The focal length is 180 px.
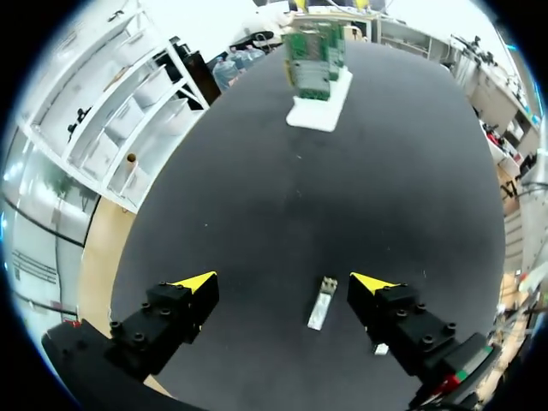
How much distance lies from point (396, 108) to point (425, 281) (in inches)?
11.96

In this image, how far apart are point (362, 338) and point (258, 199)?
0.704 ft

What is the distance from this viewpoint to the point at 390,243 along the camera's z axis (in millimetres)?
179

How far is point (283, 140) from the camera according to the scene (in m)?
0.268

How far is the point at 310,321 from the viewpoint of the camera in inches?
6.38

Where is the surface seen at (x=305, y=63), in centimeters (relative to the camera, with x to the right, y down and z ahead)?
(3.2, -20.3, 19.0)

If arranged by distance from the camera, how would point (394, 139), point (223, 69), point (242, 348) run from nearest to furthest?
point (242, 348)
point (394, 139)
point (223, 69)

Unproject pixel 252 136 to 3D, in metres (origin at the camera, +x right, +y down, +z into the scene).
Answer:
(-0.051, -0.124, 0.287)

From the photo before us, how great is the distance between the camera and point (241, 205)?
23.8cm

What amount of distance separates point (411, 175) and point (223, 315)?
1.015 feet

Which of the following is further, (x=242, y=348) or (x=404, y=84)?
(x=404, y=84)

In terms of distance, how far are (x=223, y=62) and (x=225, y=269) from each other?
2.173 m

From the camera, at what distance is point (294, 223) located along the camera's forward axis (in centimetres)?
21.3

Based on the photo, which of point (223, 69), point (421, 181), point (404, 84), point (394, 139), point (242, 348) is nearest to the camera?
point (242, 348)

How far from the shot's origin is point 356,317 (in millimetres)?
157

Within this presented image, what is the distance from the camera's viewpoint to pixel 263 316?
0.582 ft

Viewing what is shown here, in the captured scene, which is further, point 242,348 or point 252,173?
point 252,173

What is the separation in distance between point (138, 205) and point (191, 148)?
1282mm

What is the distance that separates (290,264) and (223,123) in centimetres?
29.7

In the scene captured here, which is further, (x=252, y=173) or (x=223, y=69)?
(x=223, y=69)

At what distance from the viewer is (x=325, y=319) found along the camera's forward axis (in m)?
0.163

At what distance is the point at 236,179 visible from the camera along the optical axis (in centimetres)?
25.7

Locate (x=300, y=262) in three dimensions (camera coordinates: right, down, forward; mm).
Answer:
(20, 59, 194)
